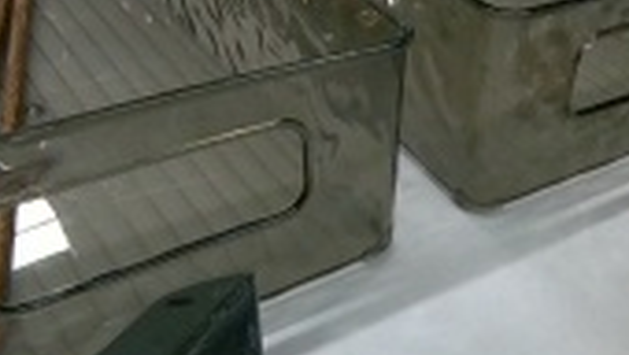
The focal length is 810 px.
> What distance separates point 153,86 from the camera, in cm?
about 34.3 cm
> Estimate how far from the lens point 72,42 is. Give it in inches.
about 14.7 in
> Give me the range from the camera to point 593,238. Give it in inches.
about 10.5 in
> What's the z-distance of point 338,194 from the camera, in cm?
about 23.6 cm
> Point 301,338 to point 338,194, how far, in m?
about 0.043 m
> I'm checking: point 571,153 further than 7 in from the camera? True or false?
true
